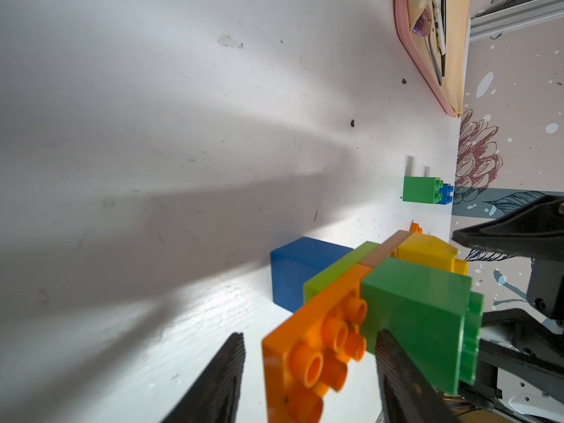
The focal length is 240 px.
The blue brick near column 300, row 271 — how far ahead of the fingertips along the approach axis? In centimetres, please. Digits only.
3.9
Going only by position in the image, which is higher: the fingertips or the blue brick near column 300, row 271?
the blue brick near column 300, row 271
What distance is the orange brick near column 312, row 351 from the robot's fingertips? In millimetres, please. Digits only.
22
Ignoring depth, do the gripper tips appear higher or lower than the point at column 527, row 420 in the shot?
higher
